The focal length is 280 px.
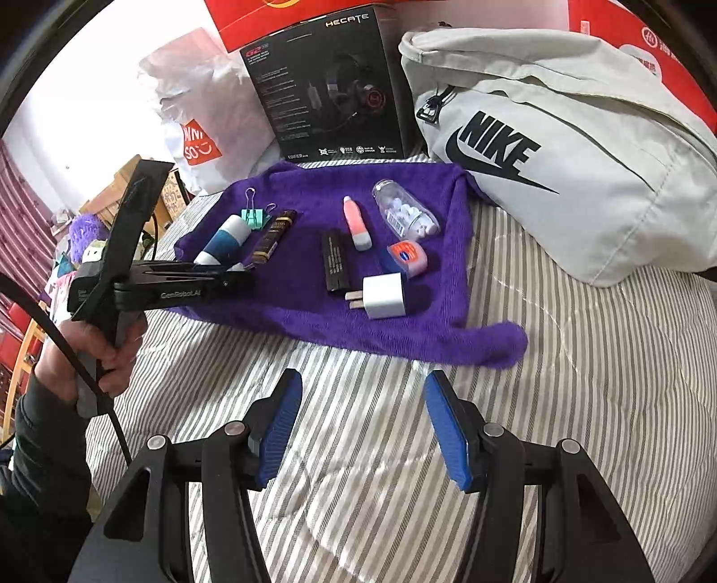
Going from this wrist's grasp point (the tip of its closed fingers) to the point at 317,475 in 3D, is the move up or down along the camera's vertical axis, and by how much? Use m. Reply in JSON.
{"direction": "down", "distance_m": 0.077}

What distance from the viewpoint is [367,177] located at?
0.29m

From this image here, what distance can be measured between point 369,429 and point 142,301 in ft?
0.58

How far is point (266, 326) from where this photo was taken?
209mm

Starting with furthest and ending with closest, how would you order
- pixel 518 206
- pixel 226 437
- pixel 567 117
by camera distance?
pixel 518 206, pixel 567 117, pixel 226 437

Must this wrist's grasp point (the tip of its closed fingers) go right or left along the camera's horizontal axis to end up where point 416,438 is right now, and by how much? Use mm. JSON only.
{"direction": "right", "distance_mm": 33}

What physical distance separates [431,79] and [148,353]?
0.46 metres

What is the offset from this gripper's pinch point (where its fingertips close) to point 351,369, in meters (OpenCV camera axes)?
(-0.011, 0.010, 0.067)

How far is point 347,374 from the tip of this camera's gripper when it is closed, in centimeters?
6.9

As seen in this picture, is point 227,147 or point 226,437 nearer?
point 226,437

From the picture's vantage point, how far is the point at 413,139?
0.35 m

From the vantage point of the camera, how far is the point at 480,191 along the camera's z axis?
24.8 cm

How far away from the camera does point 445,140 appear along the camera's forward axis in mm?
255

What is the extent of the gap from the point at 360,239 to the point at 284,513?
23.3 centimetres

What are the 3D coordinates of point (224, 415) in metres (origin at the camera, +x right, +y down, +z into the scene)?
(-0.116, 0.091, 0.195)

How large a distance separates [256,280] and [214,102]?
0.941ft

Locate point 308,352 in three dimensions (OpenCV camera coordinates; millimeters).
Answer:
(-44, 37, 212)

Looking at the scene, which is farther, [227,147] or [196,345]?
[227,147]

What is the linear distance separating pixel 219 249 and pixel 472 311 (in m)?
0.26

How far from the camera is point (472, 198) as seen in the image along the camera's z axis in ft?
0.89

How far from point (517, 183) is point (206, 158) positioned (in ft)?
1.42

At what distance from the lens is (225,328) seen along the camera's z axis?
0.25 meters

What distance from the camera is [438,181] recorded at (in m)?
0.26

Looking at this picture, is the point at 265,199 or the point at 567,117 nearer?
the point at 567,117

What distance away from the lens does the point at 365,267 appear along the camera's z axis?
0.24 metres

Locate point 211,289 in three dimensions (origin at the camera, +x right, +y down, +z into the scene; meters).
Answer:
(-0.115, -0.012, 0.185)

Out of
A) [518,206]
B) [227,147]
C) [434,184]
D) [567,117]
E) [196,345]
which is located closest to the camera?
[567,117]
